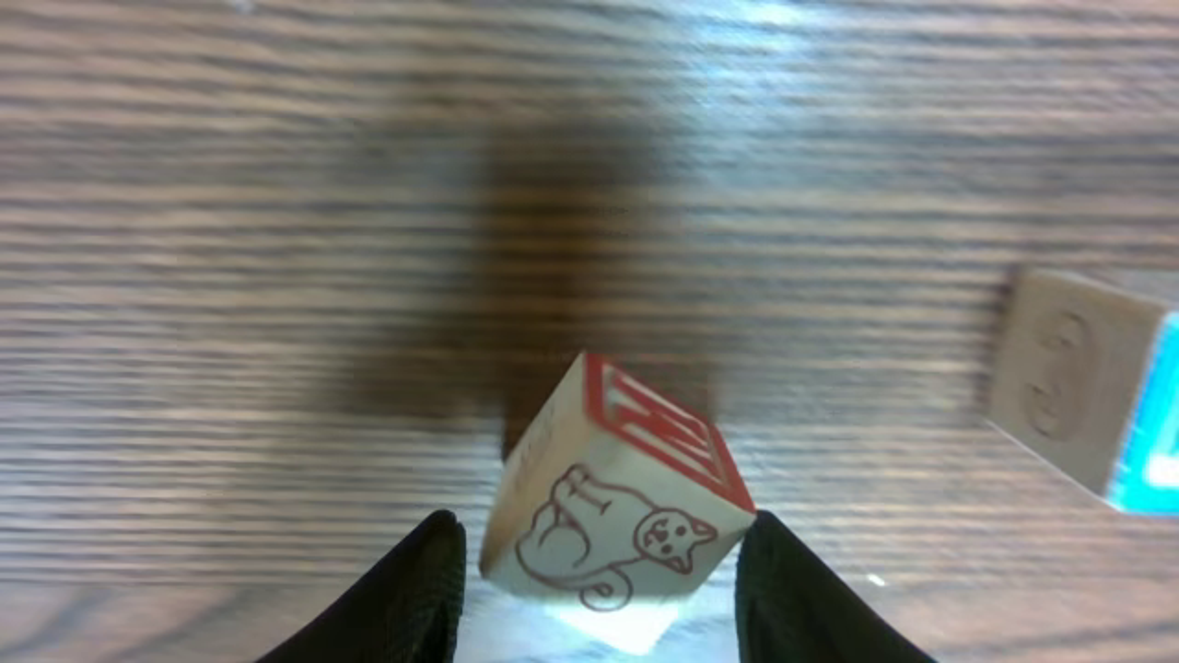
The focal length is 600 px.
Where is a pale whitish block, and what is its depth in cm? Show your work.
Pixel: (1087, 367)
Edges: (1084, 275), (1084, 485)
Span in pixels = 485 - 275 = 210 px
Actual span ≈ 3.2 cm
Depth = focal length · actual span / span in pixels = 600 · 3.2 / 210 = 9.1 cm
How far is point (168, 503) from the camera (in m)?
0.118
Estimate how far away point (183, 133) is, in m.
0.098
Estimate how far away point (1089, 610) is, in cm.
12.5
